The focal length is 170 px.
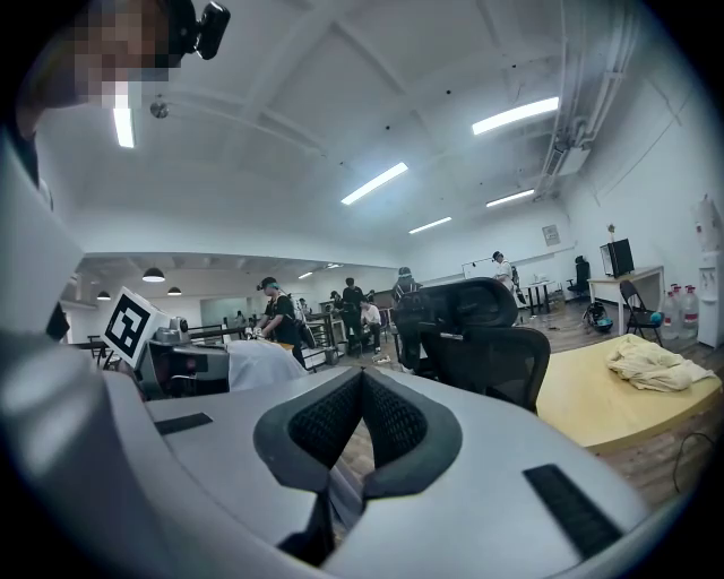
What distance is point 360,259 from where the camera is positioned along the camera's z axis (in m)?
5.19

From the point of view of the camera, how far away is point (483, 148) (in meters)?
2.38

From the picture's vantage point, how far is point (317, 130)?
6.831 ft

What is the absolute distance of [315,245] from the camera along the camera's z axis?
4138mm

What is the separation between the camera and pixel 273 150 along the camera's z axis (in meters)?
2.25

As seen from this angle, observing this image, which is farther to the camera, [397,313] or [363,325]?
[363,325]

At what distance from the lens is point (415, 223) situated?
5457mm

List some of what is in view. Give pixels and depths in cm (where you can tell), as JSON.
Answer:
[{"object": "chair", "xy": [489, 338], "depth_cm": 41.3}, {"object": "held garment", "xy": [259, 365]}]

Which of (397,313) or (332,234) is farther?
(332,234)

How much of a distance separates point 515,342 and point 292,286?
6292 mm

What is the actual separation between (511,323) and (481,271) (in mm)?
5187

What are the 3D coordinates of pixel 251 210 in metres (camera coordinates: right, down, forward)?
(-2.397, -1.580, 3.111)

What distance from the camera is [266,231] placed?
3356 millimetres

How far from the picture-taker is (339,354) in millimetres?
3325

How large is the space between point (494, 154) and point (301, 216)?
4555 mm

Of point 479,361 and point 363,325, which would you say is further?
point 363,325

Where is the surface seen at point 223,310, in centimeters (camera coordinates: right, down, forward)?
(-597.6, 109.9, 604.6)

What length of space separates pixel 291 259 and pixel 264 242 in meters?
0.72
